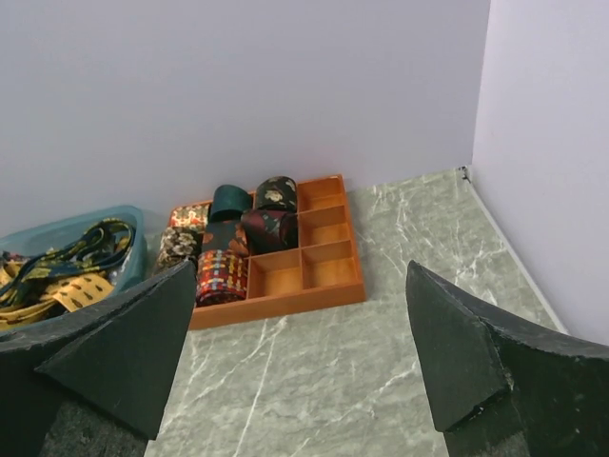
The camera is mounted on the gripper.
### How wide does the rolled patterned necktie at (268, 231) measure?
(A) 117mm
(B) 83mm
B

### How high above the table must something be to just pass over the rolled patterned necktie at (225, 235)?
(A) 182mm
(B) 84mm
B

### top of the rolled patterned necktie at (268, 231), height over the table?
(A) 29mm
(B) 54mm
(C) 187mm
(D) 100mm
D

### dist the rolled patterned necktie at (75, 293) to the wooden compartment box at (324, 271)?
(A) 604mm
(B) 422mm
B

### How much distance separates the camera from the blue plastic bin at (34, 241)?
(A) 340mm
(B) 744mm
B

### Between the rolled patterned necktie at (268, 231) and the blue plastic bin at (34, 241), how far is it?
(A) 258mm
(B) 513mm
B

